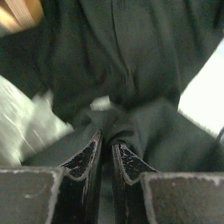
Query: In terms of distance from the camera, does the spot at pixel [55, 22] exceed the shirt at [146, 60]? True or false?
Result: false
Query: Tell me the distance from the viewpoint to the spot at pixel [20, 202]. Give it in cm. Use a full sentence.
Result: The depth of the spot at pixel [20, 202] is 3.0 cm.
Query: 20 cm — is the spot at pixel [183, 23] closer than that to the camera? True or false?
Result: false
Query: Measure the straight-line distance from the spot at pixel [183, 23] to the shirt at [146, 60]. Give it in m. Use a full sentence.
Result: The 3D distance between the spot at pixel [183, 23] and the shirt at [146, 60] comes to 0.085 m.
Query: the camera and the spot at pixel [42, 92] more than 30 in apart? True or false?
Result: false
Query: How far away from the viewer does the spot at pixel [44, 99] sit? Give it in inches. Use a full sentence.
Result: The spot at pixel [44, 99] lies at roughly 13.2 in from the camera.
